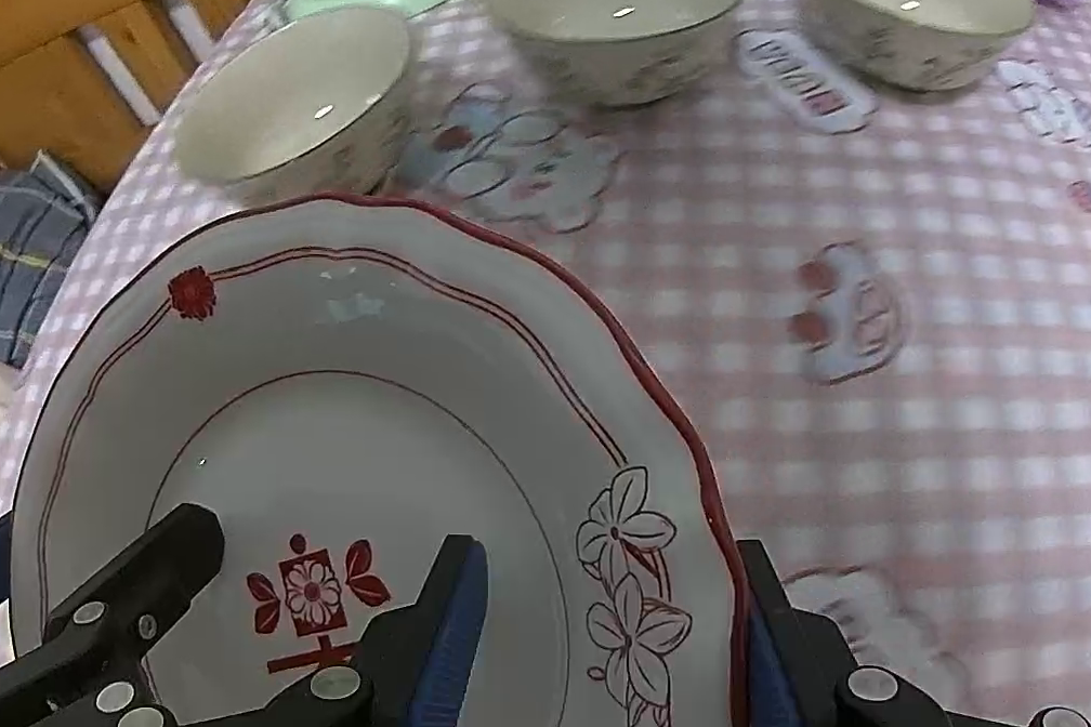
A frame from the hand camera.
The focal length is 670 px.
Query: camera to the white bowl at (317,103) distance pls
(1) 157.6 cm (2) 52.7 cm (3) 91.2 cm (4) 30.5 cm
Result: 4
